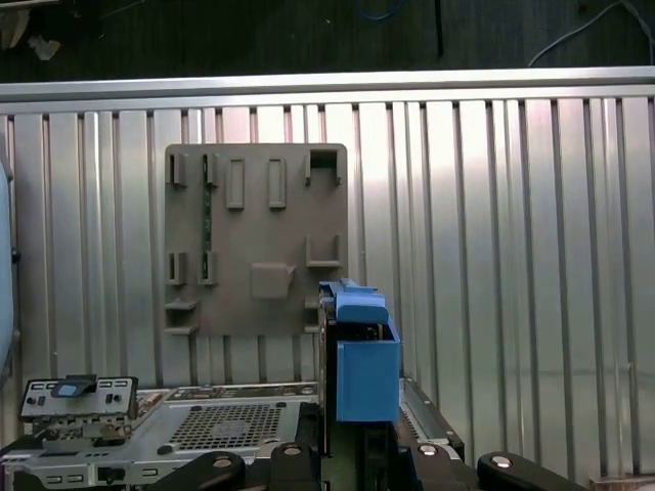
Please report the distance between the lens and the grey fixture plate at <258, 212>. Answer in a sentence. The image puts the grey fixture plate at <258, 212> at a depth of 455 millimeters.
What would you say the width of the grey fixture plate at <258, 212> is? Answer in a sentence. The real-world width of the grey fixture plate at <258, 212> is close to 203 millimeters.
